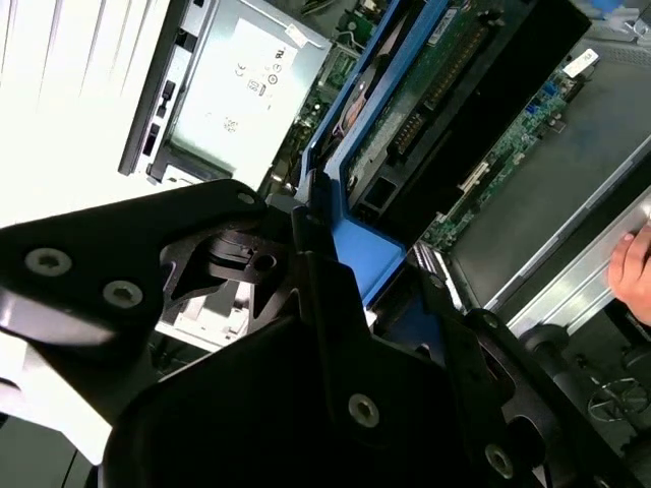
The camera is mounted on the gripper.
Q: Given the surface at column 164, row 386 and the surface at column 317, row 69, return the one closer to the camera. Reply in plain English.
A: The surface at column 164, row 386 sits closer.
Q: Find which of the surface at column 430, row 192 and the surface at column 534, row 130 lies farther from the camera. Reply in plain English.
A: The surface at column 534, row 130 is further away.
Q: What is the distance between the camera and the surface at column 399, row 63? Reply in plain English.
A: The depth is 14.7cm.
Q: Could you estimate how far the surface at column 357, row 172 is from the camera? Reply in plain English.
A: About 14.8cm.
Q: Report the depth value at the surface at column 373, row 383. Reply in plain English.
A: Looks like 7.3cm.
Q: How far does the surface at column 317, row 69 sit from the surface at column 164, row 386? Reply in plain English.
A: Estimated: 25.9cm.
